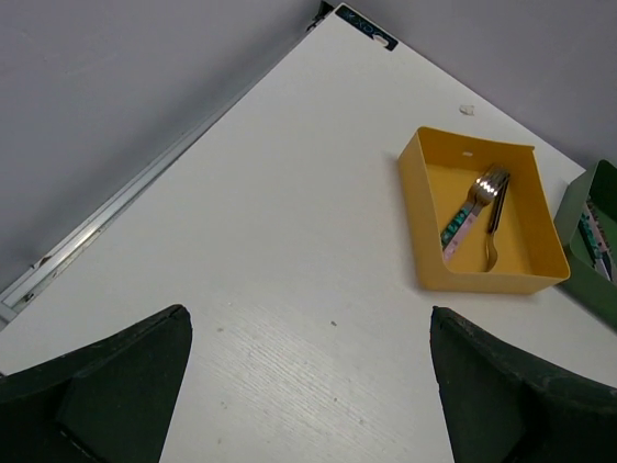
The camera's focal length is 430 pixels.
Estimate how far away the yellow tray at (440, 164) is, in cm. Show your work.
Actual size: about 20.7 cm
Edge pixels: (470, 137), (496, 292)
Size in the image = sqrt((496 - 470)^2 + (292 - 137)^2) = 157 px
Depth = focal length * actual size / size in the image = 430 * 20.7 / 157 = 56.7 cm
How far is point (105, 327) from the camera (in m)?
0.40
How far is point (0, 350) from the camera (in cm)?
37.1
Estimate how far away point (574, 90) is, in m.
0.65
